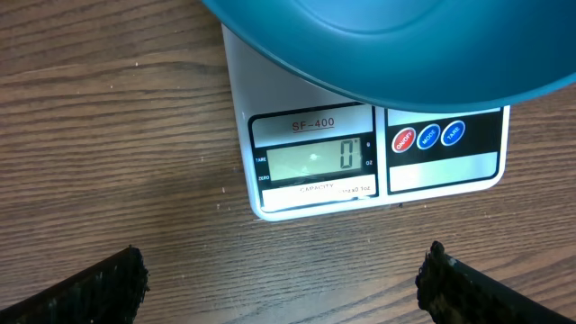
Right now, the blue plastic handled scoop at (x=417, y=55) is 11.3 centimeters from the gripper tips.
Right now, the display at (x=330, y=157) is 8.1 centimeters from the gripper tips.
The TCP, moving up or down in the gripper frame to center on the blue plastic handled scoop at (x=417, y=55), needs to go 5.8 centimeters up.
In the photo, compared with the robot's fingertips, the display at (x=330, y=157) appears higher.
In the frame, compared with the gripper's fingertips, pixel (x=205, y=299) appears lower.
